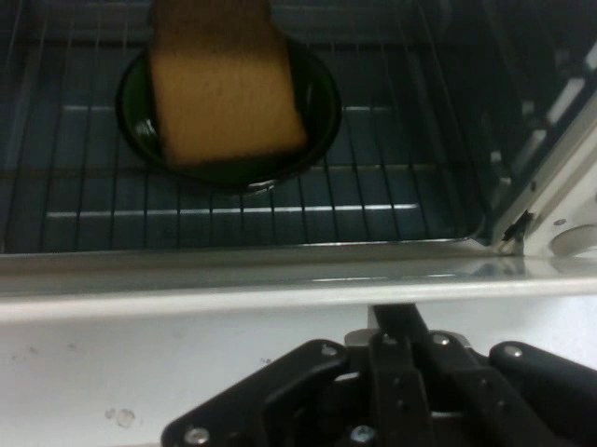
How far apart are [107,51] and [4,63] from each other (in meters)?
0.086

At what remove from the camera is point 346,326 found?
0.417 meters

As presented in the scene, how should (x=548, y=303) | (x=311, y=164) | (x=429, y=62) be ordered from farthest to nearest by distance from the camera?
(x=429, y=62), (x=548, y=303), (x=311, y=164)

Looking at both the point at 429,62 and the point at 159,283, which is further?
the point at 429,62

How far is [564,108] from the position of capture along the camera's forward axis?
329mm

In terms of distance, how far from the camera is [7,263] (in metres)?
0.372

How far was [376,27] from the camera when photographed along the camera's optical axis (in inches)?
21.64

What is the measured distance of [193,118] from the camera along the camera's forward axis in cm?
38.9

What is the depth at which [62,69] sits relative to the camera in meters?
0.502

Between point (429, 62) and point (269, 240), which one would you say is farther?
point (429, 62)

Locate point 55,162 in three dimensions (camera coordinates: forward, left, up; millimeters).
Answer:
(455, 195, 48)

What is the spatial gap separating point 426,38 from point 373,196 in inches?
6.89

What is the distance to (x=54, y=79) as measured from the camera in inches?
19.54

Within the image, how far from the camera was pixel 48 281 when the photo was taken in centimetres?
37.9

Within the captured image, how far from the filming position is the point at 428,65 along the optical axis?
52.8cm

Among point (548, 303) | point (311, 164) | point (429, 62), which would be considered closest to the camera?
point (311, 164)

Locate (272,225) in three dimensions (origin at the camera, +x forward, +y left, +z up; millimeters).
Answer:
(446, 21, -2)

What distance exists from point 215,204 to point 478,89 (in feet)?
0.732

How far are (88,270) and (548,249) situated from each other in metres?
0.324

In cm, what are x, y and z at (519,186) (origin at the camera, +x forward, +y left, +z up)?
(38.3, -14.8, 2.4)

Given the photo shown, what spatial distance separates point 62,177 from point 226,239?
14.0 centimetres
